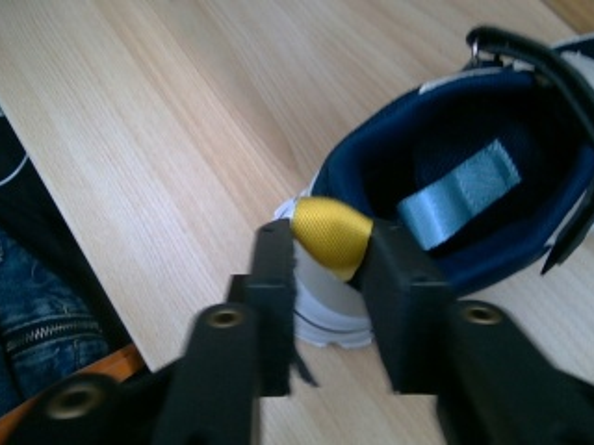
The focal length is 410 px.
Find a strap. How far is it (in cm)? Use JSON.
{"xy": [492, 41], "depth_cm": 15.7}
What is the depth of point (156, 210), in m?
0.224
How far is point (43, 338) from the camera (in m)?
0.238
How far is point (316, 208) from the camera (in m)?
0.108
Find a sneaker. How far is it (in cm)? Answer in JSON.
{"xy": [522, 115], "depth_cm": 16.6}
